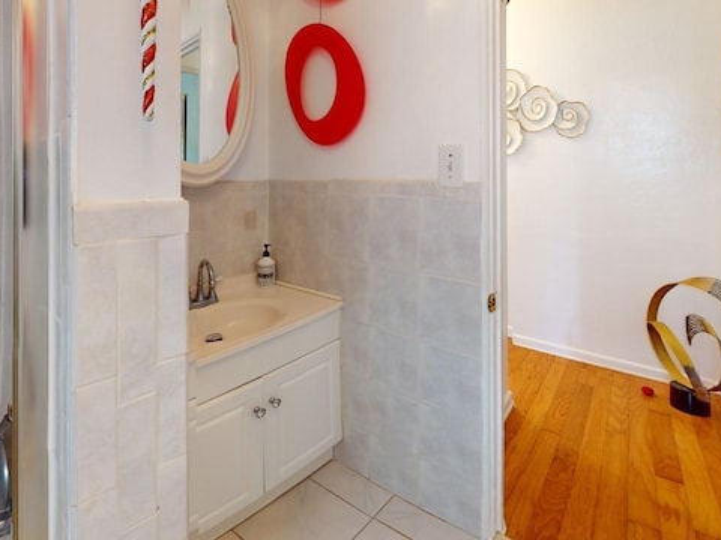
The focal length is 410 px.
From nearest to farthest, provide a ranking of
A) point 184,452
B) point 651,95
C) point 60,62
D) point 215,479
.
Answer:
point 60,62 < point 184,452 < point 215,479 < point 651,95

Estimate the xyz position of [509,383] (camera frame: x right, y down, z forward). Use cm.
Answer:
(87, 67, 252)

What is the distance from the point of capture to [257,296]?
168cm

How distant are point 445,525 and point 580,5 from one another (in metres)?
2.95

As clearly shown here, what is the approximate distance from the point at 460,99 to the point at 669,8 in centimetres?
201

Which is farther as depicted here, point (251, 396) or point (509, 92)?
point (509, 92)

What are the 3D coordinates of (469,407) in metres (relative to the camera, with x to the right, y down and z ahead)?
(0.34, 0.43, 1.34)

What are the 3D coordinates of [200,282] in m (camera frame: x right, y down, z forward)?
(-0.61, 0.05, 1.53)

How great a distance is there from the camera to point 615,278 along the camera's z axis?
8.75 feet

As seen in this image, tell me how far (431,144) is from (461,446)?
98cm

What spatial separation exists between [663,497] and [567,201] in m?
1.75

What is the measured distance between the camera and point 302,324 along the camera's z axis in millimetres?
1444

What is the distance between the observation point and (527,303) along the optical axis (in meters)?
3.02

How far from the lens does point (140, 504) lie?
57cm

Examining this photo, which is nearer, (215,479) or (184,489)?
(184,489)

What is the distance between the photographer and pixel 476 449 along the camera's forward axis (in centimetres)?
133

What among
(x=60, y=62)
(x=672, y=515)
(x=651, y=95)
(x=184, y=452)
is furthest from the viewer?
(x=651, y=95)

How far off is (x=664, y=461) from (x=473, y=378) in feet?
3.70

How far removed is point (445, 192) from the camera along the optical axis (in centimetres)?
133

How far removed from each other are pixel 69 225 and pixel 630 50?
3035 millimetres

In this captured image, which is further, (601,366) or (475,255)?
(601,366)

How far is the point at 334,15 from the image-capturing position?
5.13 ft

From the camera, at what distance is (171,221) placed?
59 cm
